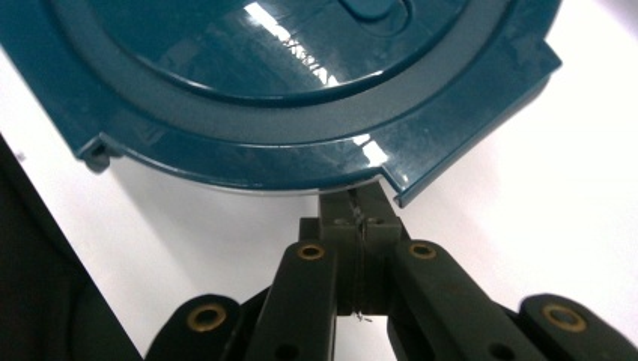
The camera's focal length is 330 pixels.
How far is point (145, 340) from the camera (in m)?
0.13
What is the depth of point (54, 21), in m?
0.09
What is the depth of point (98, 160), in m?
0.09
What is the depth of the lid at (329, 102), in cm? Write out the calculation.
Actual span ≈ 11.9 cm
Edges: (42, 102), (518, 102)
Apparent span = 518 − 42 = 476 px
Distance = focal length × actual span ÷ apparent span = 330 × 11.9 ÷ 476 = 8.2 cm
